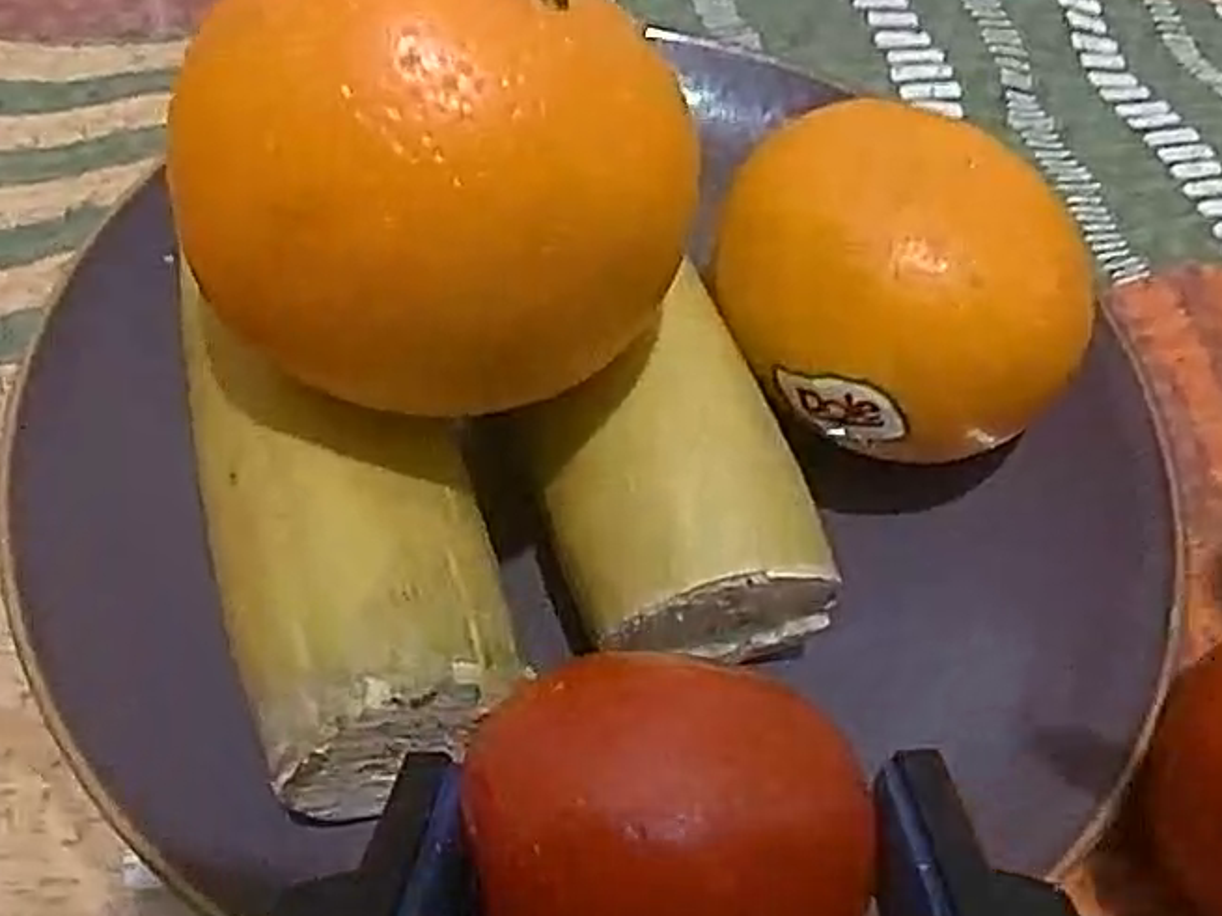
Dragging a cursor across the photo from the right edge to the left edge, which would it pass first, the big orange near (430, 159) or the smaller stickered orange near (903, 275)?
the smaller stickered orange
To widen the gap between the big orange near (430, 159) and the red tomato near (666, 875) by nudging only the red tomato near (666, 875), which side of the red tomato near (666, 875) do you touch, right or left, in the camera's view?
left
To crop away whatever lies beyond the smaller stickered orange near (903, 275), on the side opposite the red tomato near (666, 875), which edge of the image would you trim, right or left?
right
In top-left-origin pixel coordinates, would checking whether the y of the red tomato near (666, 875) is below the y of the big orange near (430, 159) numerically return true?
no
Reading the picture downward from its upper edge, which comes last, the red tomato near (666, 875) or the smaller stickered orange near (903, 275)?
the red tomato
On a centred gripper, which side is a bumper pad against the dark purple plate near (974, 633) least needed, right or left?
left
